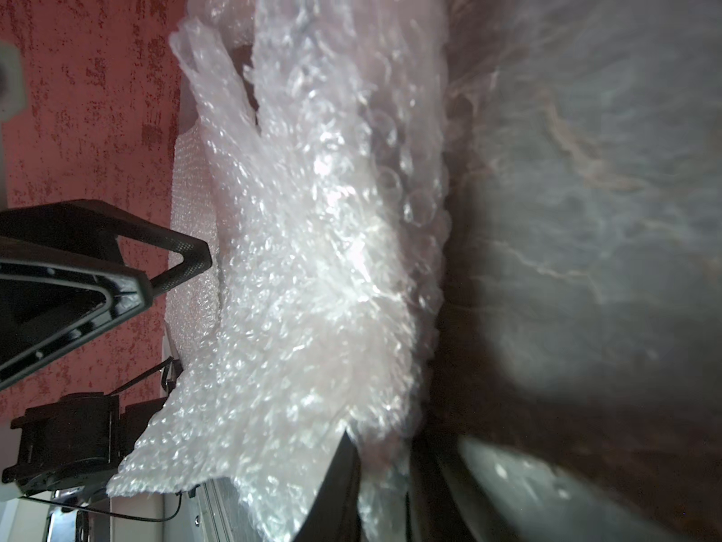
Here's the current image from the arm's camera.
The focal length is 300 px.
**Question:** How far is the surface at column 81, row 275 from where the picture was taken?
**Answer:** 0.13 meters or so.

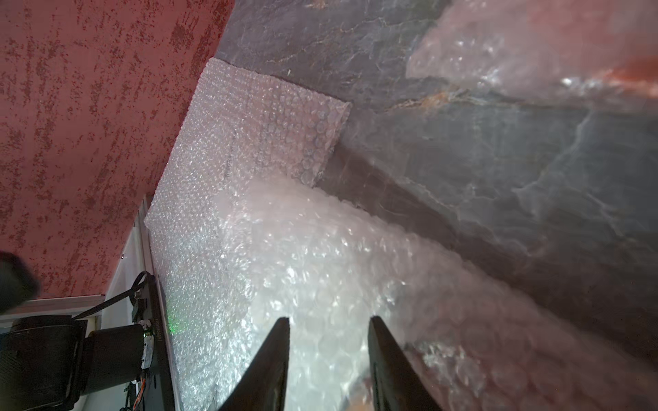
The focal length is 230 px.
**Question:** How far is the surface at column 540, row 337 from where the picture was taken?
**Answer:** 0.09 meters or so.

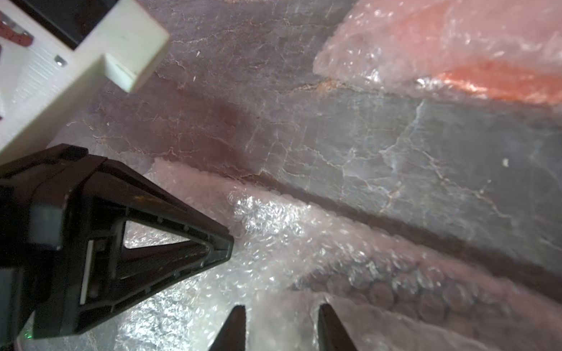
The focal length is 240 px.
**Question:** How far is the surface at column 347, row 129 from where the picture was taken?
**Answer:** 0.16 meters or so.

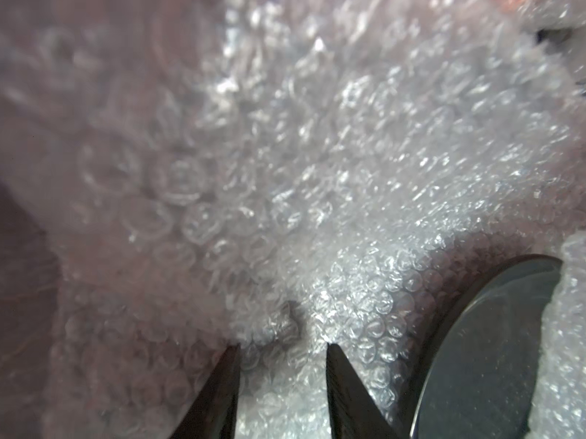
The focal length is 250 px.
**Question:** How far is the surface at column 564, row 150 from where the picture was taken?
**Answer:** 0.13 meters or so.

